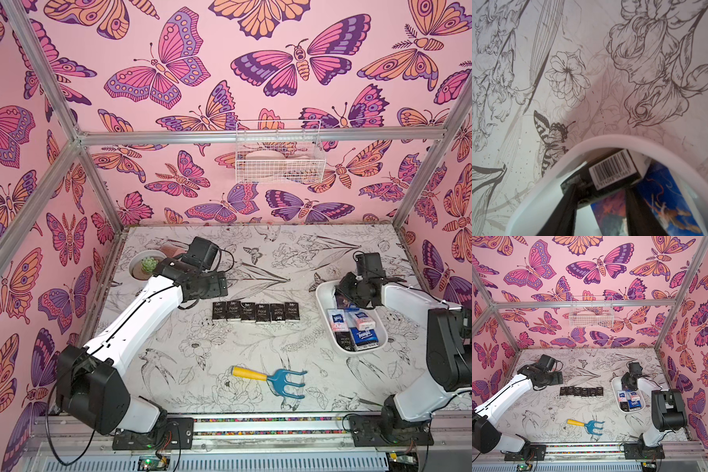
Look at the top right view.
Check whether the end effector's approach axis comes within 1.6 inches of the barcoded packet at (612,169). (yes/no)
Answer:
yes
